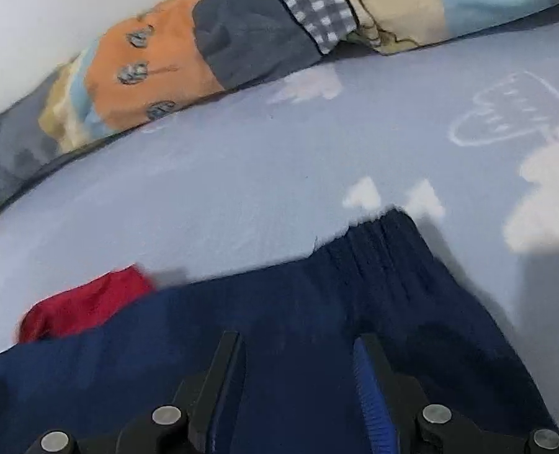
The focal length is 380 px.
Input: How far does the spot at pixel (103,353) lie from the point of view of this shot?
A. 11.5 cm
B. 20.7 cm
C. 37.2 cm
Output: B.
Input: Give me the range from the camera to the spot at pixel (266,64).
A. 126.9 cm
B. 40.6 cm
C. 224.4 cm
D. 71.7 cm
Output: B.
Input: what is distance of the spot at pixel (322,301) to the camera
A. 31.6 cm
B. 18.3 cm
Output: B.
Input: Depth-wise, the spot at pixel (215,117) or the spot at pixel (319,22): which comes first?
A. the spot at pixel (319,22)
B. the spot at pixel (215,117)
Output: A.
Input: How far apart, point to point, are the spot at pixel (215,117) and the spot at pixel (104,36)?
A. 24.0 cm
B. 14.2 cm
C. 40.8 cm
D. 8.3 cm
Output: A.
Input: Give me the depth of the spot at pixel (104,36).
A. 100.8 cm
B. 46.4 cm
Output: B.
